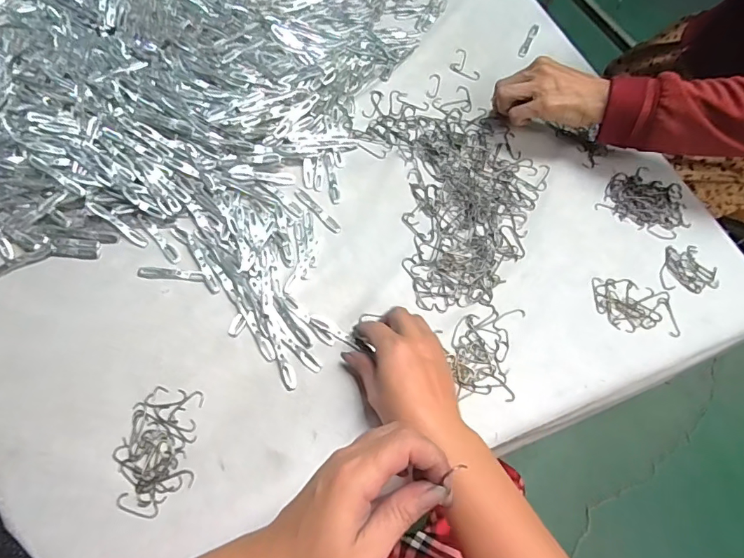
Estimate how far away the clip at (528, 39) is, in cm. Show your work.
Edge pixels: (537, 24), (520, 57)
Real size ≈ 5.3 cm
Apparent size = √((537 − 520)² + (57 − 24)²) = 37 px
Focal length ≈ 460 px
Distance from the camera = focal length × real size / apparent size = 460 × 5.3 / 37 = 65.9 cm
